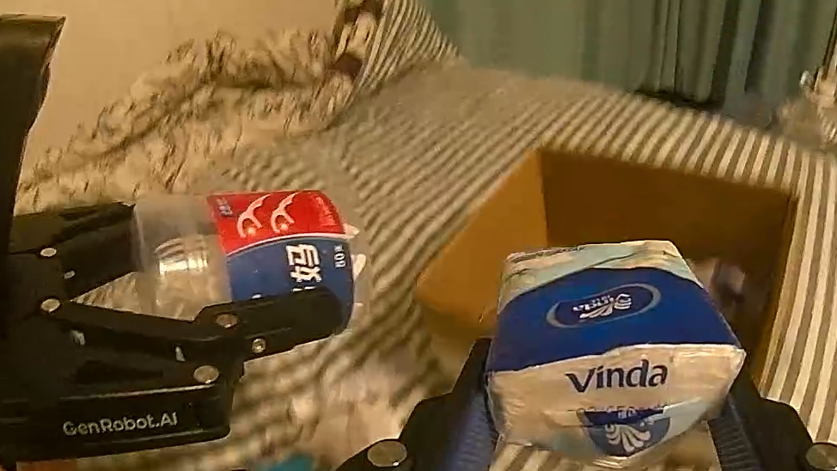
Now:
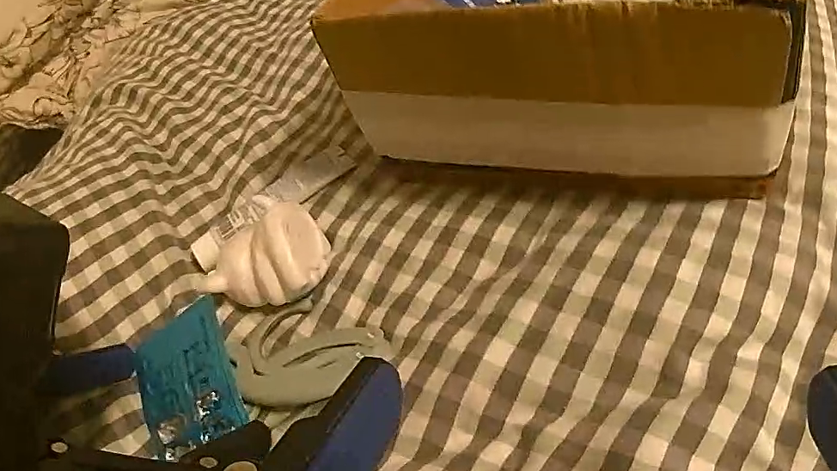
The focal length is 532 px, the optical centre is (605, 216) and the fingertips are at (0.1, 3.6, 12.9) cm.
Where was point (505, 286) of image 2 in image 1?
out of view
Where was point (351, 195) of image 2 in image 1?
[423, 397]
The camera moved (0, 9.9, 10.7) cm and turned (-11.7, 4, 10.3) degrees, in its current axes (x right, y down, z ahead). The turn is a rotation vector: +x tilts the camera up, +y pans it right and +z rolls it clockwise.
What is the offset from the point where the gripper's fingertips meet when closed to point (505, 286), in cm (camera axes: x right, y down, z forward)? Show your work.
Match in image 1: out of view, so can't triangulate
Depth ~ 22.4 cm
Right of the camera = (x - centre x) * depth / focal length = (505 - 605) * 22.4 / 532 = -4.2 cm
Down from the camera = (y - centre y) * depth / focal length = (286 - 216) * 22.4 / 532 = 2.9 cm
Offset = (right, down, depth) - fingertips = (-4.2, 2.9, 22.4) - (0.1, 3.6, 12.9) = (-4.3, -0.7, 9.5) cm
Between the fingers? no
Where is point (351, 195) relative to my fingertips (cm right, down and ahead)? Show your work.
Match in image 1: (423, 397)
Lens distortion: too large to triangulate
Depth ~ 28.3 cm
Right of the camera ~ -14.7 cm
Down from the camera ~ -1.2 cm
Offset = (right, down, depth) - fingertips = (-14.7, -1.2, 28.3) - (0.1, 3.6, 12.9) = (-14.8, -4.8, 15.4) cm
Between the fingers? no
